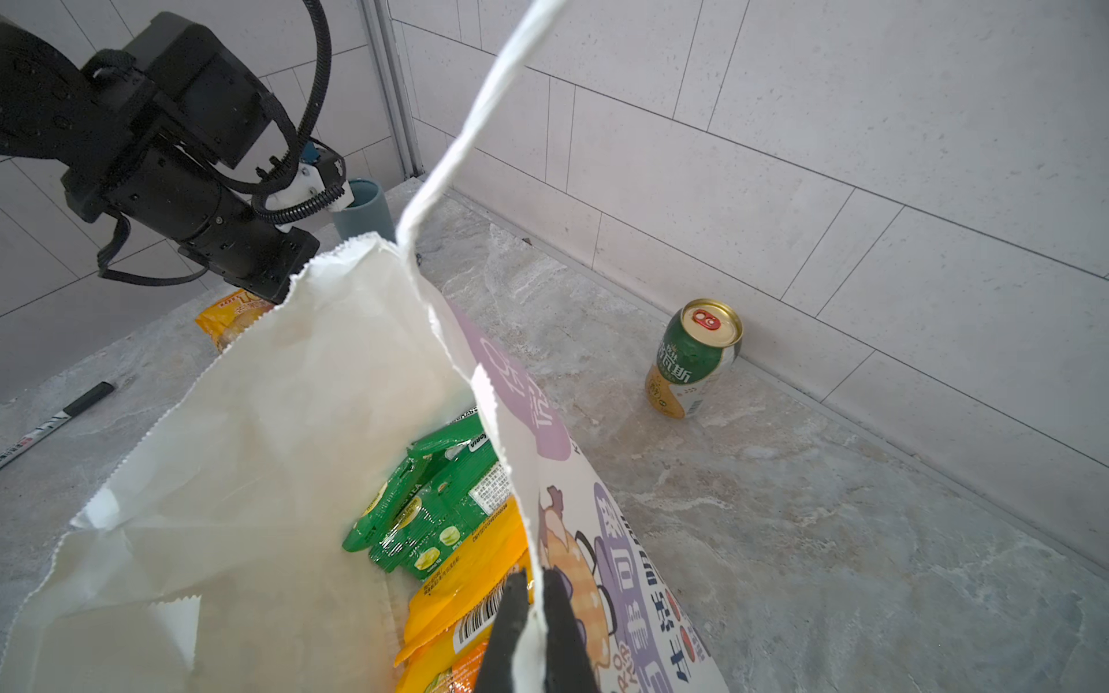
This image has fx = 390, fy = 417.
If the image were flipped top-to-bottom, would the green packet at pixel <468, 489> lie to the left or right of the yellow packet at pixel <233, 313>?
Right

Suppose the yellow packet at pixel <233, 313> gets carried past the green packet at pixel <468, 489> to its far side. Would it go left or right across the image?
Right

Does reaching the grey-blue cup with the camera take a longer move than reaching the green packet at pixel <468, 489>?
Yes

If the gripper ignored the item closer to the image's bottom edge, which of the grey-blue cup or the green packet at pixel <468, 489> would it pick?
The grey-blue cup

